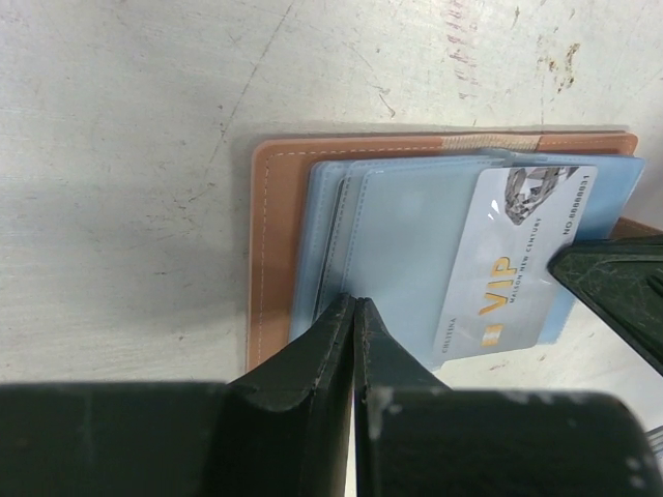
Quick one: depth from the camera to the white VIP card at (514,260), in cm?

Looks like 16.9 centimetres.

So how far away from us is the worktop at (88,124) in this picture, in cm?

I'd say 10.2 centimetres.

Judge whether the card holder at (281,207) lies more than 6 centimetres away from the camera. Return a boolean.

true

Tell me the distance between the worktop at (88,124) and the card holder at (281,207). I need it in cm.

Roughly 5.0 centimetres.

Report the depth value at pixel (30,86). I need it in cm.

Pixel (30,86) sits about 9.5 centimetres away.

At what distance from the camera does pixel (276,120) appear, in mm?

Estimated at 118 millimetres.

